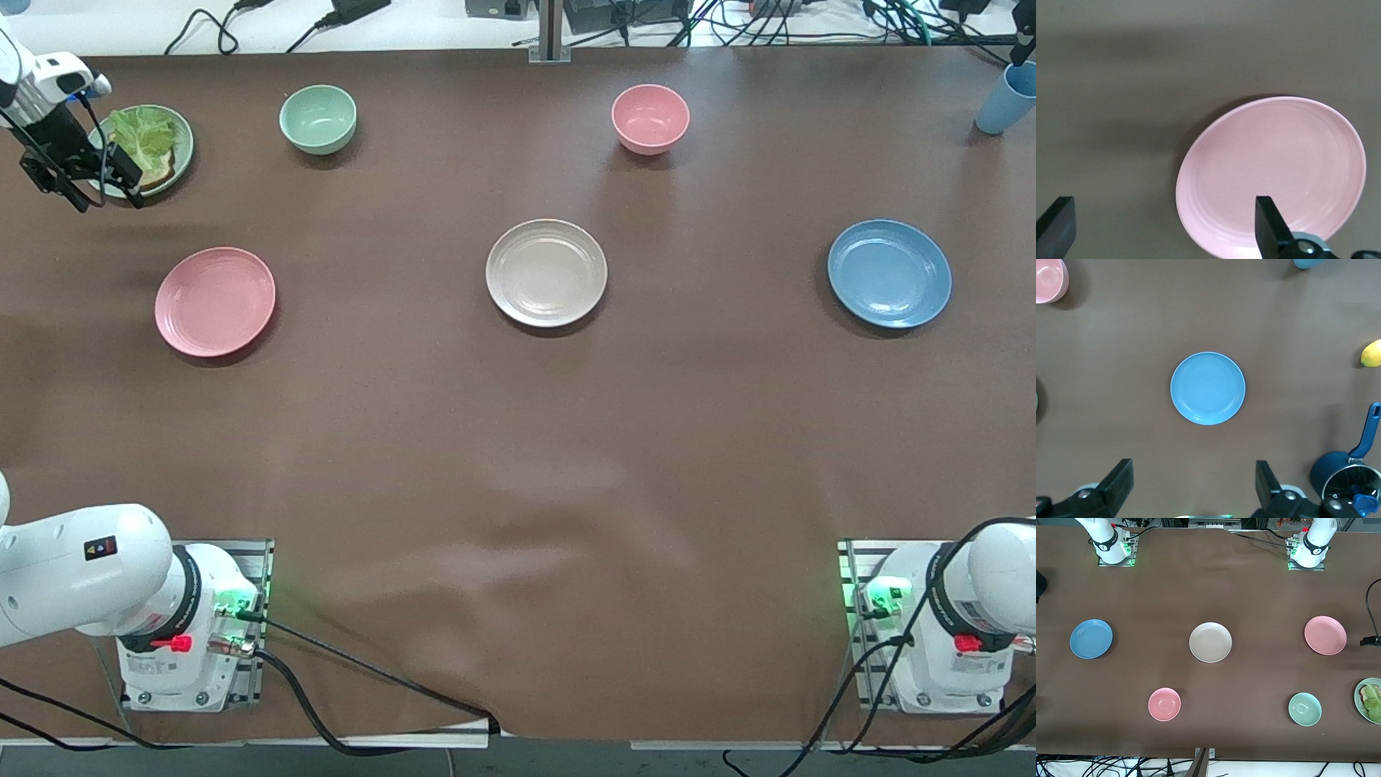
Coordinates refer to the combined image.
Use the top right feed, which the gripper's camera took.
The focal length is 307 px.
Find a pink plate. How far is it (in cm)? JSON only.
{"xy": [1272, 179], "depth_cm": 33.2}
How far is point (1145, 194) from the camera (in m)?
0.321
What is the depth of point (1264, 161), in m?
0.324
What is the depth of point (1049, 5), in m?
0.254
